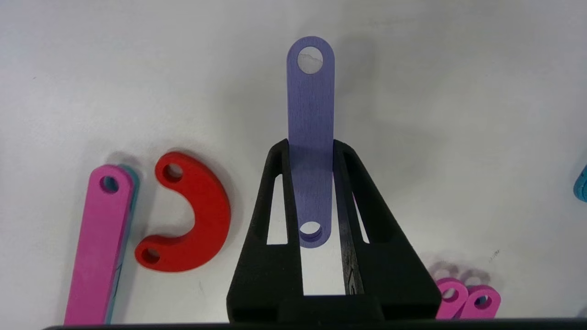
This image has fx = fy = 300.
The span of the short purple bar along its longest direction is 9.1 cm.
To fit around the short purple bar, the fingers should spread 1.9 cm.
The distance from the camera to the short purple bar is 12.3 cm.
